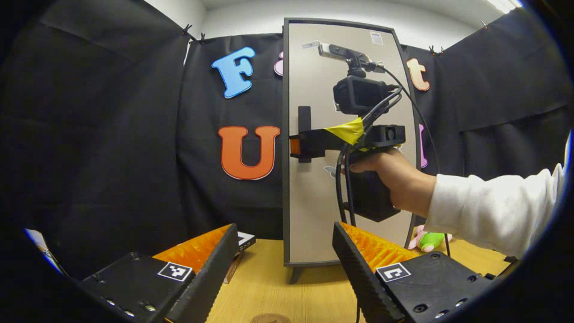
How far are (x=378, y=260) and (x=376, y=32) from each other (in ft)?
2.21

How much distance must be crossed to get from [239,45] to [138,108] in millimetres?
713

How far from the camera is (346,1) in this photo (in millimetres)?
1120

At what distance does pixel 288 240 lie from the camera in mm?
461

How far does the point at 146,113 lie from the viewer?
692 millimetres

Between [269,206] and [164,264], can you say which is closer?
[164,264]

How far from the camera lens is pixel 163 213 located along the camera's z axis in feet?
2.48

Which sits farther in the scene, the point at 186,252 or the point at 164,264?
the point at 186,252

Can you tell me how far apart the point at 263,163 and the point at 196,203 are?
433 millimetres

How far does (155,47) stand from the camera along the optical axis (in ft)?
2.13

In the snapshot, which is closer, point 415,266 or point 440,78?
point 415,266

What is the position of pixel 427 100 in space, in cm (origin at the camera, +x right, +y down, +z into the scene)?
(84.1, -38.2, 87.3)

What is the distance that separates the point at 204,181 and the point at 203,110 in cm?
40.3

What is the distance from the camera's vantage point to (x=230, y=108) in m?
0.91

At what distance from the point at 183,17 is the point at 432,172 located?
7.520 ft

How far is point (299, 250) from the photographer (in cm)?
46.2

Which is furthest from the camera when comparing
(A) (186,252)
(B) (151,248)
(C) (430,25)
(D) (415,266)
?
(C) (430,25)

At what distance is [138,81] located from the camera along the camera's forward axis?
0.63 meters

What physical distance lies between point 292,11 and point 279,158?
1487 millimetres

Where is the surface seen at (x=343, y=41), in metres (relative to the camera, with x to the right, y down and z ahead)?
(0.166, -0.390, 0.441)

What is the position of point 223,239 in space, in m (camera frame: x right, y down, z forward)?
(-0.046, 0.066, 0.126)

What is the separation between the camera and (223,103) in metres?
0.91

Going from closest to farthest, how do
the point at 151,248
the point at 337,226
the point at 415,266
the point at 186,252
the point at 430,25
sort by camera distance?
the point at 415,266 → the point at 186,252 → the point at 337,226 → the point at 151,248 → the point at 430,25
